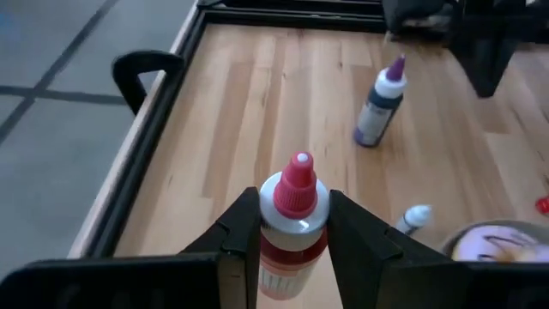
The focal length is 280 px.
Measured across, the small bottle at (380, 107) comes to 3.2 centimetres.
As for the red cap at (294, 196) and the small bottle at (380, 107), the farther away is the small bottle.
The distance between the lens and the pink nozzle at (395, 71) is 25.9 centimetres.
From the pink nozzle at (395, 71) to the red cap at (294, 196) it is 22.2 centimetres.
